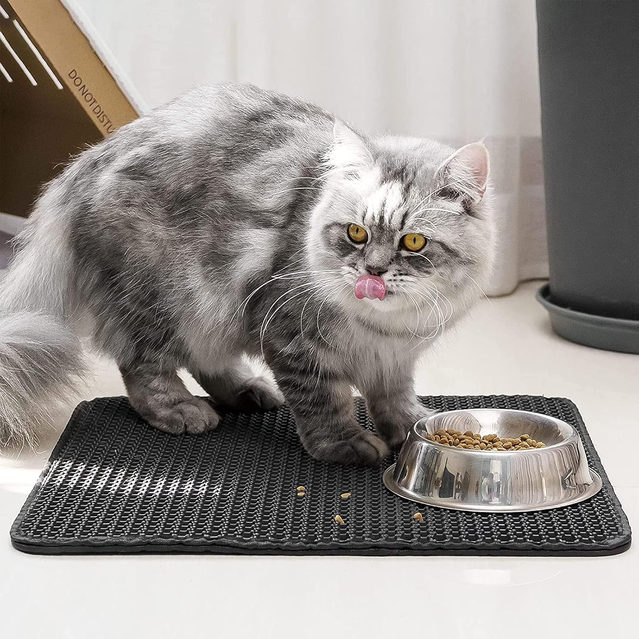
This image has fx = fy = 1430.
The distance from the camera to the stainless steel bowl at (493, 467) comes out to 107.3cm.
A ruler laid along the stainless steel bowl at (493, 467) would read about 15.8cm.
From one end to the other, the honeycomb textured mat at (266, 503) is roughly 45.1cm.
